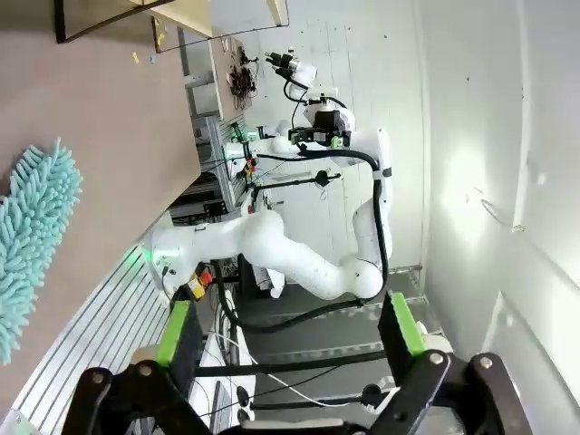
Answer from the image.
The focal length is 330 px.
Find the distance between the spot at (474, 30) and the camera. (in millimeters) Estimated at 1993 millimeters.
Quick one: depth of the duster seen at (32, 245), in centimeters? Depth: 30.5 centimeters.
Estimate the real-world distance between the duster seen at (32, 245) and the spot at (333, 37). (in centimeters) Close to 344.0 centimeters.
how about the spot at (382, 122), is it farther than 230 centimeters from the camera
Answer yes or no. Yes
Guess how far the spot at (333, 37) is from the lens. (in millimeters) I'd estimate 3039 millimeters.
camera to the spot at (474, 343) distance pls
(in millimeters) 2604 millimeters, roughly.
